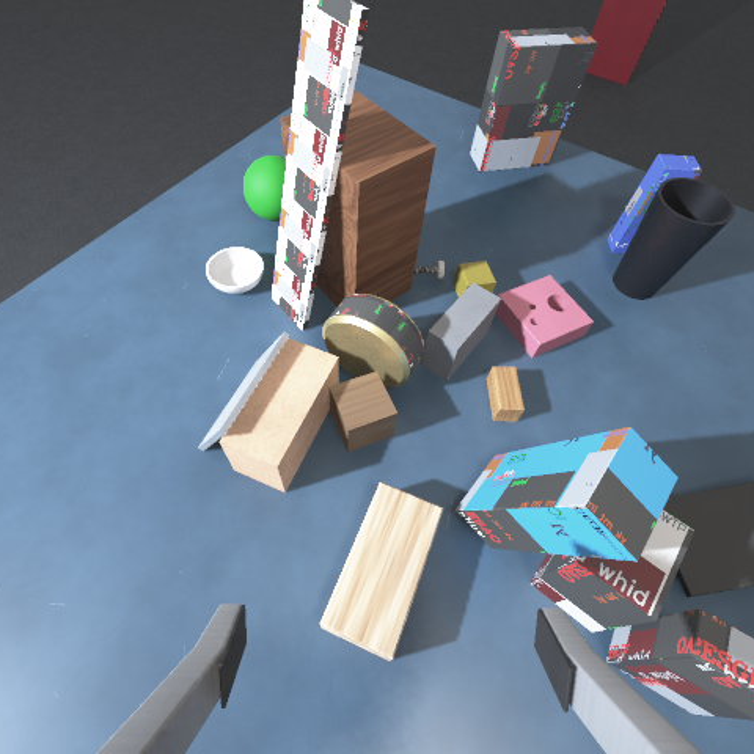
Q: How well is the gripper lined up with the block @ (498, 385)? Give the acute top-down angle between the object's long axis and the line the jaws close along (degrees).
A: 89°
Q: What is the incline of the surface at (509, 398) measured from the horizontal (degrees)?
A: 0°
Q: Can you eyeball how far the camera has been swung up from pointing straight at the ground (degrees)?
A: 33°
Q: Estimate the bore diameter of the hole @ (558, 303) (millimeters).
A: 22 mm
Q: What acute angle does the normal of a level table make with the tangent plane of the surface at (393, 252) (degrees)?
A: 0°
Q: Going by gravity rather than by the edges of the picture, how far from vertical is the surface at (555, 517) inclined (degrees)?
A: 0°
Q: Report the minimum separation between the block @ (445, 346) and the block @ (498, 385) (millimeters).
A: 28 mm
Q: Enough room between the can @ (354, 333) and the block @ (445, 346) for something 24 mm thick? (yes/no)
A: no
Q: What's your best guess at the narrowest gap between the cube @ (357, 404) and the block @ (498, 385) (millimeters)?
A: 91 mm
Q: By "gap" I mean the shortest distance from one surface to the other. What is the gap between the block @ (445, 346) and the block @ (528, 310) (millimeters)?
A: 23 mm
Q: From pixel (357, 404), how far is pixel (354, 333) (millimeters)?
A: 57 mm
